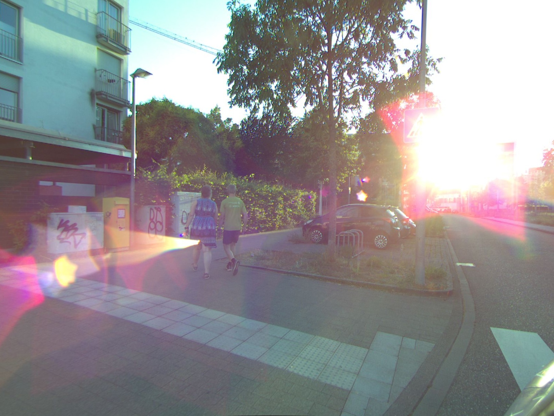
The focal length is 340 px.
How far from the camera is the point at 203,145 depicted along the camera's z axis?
16.8m

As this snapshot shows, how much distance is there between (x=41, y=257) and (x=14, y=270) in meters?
1.18

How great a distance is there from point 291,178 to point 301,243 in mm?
11106

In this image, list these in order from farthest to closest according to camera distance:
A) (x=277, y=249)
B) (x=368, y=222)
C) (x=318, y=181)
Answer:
(x=318, y=181) → (x=368, y=222) → (x=277, y=249)

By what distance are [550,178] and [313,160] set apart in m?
18.0

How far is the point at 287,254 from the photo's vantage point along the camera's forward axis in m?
9.00

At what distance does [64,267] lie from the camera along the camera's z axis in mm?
6409

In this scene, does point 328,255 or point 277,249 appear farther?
point 277,249

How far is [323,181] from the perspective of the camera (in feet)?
108

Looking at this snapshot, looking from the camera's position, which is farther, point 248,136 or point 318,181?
point 318,181

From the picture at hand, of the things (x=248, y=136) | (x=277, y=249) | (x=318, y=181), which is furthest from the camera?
(x=318, y=181)

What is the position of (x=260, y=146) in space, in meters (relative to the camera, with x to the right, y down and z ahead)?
(-0.96, -3.40, 19.77)

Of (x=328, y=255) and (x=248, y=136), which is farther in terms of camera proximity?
(x=248, y=136)

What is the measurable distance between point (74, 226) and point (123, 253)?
121 cm

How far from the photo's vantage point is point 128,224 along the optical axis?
343 inches

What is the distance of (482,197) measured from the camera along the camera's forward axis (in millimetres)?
66733

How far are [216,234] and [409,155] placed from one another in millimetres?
13904

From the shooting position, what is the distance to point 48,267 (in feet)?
20.9

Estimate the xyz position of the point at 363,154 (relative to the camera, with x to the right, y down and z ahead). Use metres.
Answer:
(4.83, -2.90, 19.36)

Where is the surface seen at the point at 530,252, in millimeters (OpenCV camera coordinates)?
(8251, 1394, 11353)

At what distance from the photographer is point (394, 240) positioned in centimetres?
1179

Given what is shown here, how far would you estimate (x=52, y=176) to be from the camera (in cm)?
742

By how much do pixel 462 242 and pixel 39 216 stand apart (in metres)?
15.0
